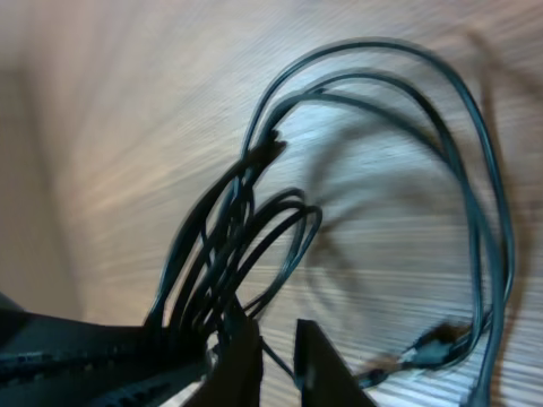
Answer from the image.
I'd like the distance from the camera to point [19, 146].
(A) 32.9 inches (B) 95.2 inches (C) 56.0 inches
A
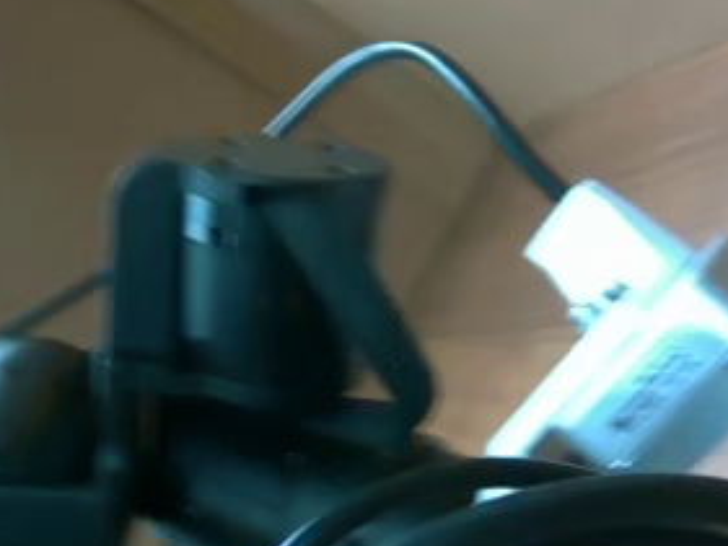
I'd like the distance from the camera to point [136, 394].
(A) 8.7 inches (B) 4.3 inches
A
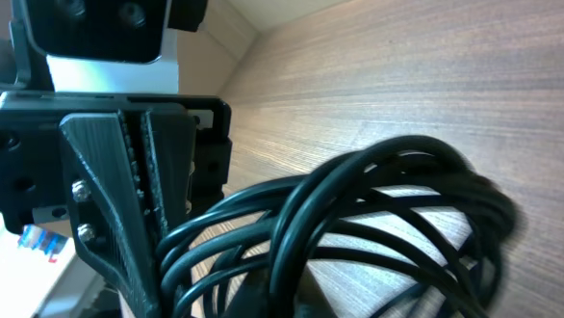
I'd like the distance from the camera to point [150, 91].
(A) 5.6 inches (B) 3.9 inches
A
